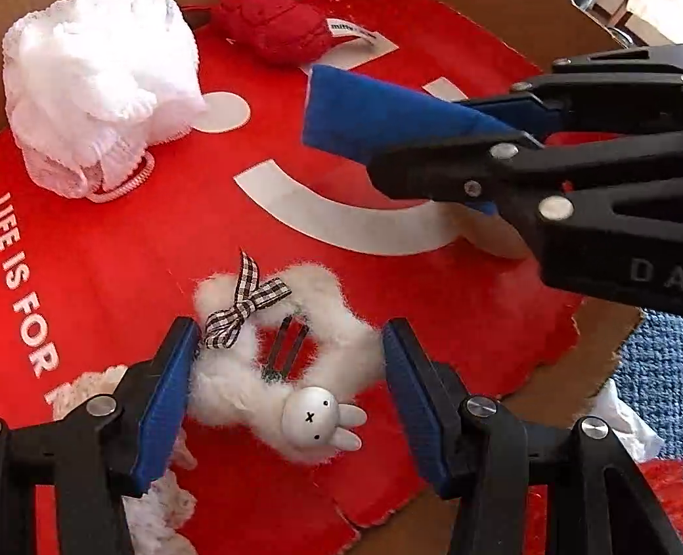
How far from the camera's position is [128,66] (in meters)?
0.118

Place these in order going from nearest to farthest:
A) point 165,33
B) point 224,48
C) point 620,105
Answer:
point 620,105
point 165,33
point 224,48

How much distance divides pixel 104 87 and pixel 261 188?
74 millimetres

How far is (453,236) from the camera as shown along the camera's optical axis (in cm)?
16.3

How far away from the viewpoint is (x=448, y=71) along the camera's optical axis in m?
0.211

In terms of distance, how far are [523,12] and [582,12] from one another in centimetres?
3.7

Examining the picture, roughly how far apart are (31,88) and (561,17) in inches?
9.56

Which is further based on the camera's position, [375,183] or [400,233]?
[400,233]

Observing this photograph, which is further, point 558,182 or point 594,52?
point 594,52

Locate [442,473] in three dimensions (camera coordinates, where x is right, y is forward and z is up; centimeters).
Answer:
(2.0, 7.0, -3.8)

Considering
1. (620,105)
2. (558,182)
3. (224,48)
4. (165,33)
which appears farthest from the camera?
(224,48)

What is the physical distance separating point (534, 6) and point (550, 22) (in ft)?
0.039

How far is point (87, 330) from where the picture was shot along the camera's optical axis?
0.419 feet

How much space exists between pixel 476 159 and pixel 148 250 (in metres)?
0.120

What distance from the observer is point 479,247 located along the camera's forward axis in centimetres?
15.9

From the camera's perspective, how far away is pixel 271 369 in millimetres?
110

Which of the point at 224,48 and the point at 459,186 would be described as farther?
the point at 224,48

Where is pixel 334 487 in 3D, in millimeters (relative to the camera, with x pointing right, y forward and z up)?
(0, 116, -66)

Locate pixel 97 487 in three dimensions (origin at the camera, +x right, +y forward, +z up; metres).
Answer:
(-0.038, 0.052, -0.037)

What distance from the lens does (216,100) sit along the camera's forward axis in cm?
18.1

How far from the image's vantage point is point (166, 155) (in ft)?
0.530

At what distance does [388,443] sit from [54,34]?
0.187 meters

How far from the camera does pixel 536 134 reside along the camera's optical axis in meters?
0.119
